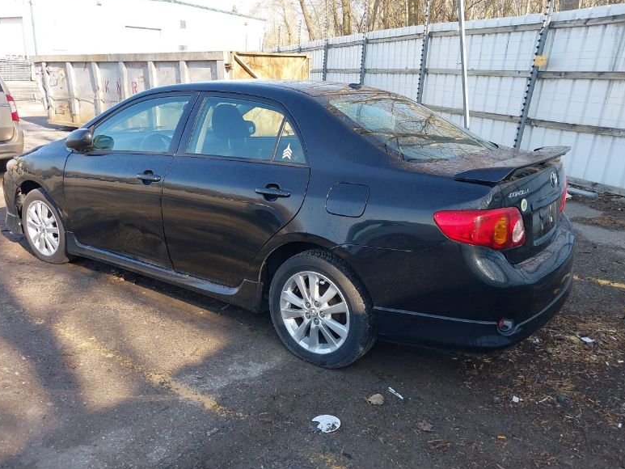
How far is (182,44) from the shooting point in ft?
127

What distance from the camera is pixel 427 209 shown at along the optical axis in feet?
8.83

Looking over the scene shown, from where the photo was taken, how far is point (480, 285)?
2.63 metres

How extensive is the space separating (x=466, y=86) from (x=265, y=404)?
573 centimetres

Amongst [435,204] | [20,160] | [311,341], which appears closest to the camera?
[435,204]

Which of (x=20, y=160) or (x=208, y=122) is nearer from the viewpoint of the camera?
(x=208, y=122)

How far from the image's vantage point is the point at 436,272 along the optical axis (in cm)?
271

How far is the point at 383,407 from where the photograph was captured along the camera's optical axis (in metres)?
2.85

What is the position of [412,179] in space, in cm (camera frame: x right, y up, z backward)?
(54, 29, -279)

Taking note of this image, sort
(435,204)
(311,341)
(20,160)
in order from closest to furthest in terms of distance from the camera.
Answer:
(435,204) < (311,341) < (20,160)

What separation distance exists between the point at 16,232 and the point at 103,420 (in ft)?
10.5

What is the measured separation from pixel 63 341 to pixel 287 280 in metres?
1.57

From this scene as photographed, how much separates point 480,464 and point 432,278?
900mm

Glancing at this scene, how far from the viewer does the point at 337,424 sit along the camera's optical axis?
8.88 feet

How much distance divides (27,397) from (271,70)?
739 centimetres

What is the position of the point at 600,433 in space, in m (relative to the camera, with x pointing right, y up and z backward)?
(1.45, -1.01, -2.66)

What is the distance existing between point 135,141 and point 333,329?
7.24 feet

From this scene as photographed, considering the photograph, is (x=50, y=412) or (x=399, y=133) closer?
(x=50, y=412)

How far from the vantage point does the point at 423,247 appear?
2707 millimetres

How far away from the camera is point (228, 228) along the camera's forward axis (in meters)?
3.37

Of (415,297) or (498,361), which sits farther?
(498,361)

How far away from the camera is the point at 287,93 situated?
11.0 feet

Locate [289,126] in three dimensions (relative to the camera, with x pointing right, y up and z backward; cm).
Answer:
(-15, 68, -325)
